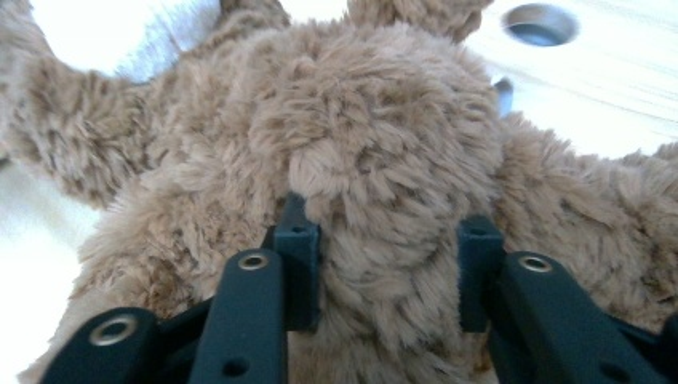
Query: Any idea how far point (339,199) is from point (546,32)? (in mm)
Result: ~267 mm
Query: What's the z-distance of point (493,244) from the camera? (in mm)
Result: It's about 77 mm away.
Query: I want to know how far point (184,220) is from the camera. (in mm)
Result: 96 mm from the camera.
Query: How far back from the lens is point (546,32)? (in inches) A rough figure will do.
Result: Looks like 10 in.
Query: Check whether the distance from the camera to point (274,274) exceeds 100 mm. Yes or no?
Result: no
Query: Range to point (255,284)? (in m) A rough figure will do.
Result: It's about 0.06 m away.
